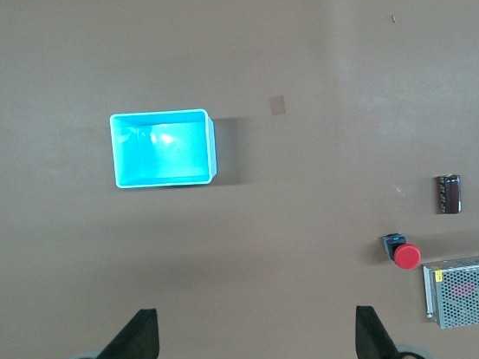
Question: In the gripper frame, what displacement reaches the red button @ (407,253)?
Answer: 19.7 centimeters right / 6.2 centimeters down / 32.4 centimeters forward.

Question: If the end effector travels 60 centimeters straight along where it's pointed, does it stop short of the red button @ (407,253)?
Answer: No.

